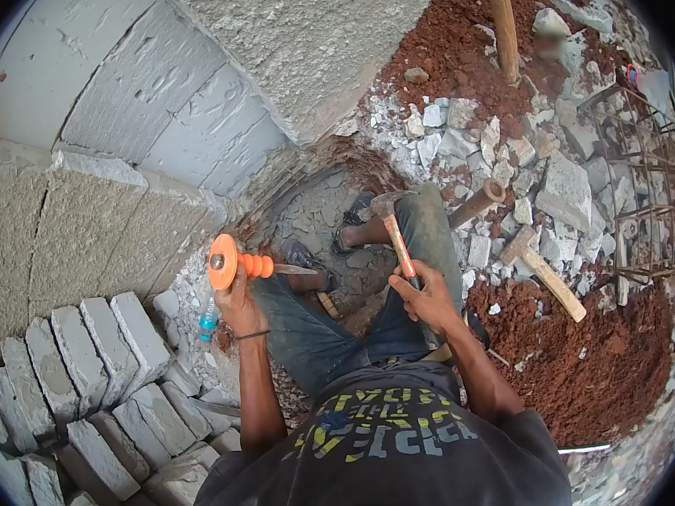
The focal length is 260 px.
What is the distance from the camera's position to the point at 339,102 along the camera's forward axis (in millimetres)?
578

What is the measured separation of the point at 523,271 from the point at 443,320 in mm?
304

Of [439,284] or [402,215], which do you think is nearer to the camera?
[439,284]

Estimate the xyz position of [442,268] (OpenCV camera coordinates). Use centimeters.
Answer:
(20.6, 2.9, 47.8)

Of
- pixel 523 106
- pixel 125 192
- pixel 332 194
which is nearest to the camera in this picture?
pixel 125 192

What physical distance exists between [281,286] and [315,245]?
44.9 centimetres

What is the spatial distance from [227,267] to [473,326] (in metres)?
0.519

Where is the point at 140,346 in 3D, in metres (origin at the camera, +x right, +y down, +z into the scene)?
(-0.452, 0.213, 0.441)

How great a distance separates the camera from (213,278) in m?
0.332

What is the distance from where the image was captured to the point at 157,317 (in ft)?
2.228

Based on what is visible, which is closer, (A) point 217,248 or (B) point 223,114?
(A) point 217,248

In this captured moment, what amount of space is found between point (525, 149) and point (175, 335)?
106.6cm

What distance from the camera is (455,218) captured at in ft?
1.608

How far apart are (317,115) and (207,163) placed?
29.1cm

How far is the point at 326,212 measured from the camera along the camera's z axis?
0.989 m

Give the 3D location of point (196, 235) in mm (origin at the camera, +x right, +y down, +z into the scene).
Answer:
(-367, -47, 602)

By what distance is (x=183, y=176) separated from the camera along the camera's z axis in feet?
1.685

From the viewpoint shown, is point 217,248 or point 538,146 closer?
point 217,248

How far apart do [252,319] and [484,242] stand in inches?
19.84

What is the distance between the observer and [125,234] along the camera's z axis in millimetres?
394

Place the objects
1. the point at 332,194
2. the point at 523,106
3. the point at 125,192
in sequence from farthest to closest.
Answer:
the point at 332,194, the point at 523,106, the point at 125,192

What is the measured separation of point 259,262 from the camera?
0.377 m

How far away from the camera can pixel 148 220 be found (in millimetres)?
425
